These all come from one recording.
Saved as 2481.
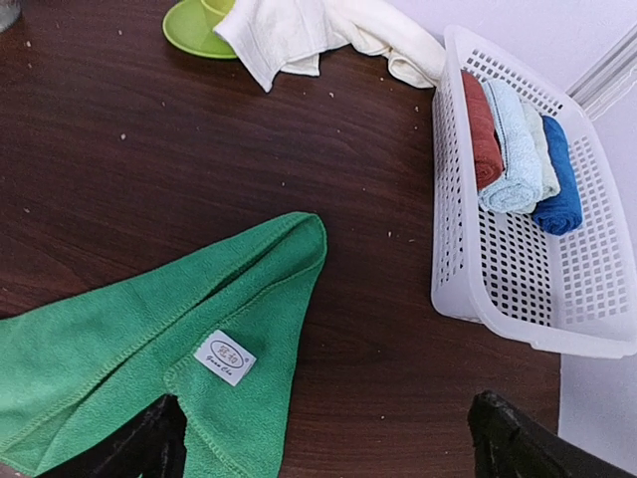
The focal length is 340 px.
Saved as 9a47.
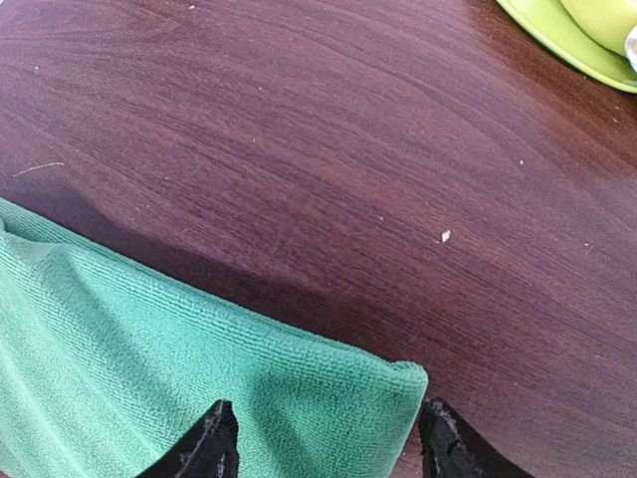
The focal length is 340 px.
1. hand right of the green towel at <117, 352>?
yes
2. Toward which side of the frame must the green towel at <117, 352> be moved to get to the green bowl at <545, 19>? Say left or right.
right
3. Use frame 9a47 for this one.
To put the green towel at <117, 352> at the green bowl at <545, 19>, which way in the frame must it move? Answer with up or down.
up
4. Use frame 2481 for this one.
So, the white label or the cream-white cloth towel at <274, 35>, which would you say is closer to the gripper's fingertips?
the white label
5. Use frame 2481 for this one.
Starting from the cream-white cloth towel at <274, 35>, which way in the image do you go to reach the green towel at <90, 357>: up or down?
down
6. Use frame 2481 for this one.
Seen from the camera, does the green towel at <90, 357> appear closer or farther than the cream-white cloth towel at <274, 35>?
closer
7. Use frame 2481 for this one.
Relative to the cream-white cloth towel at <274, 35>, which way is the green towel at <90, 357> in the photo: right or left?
left
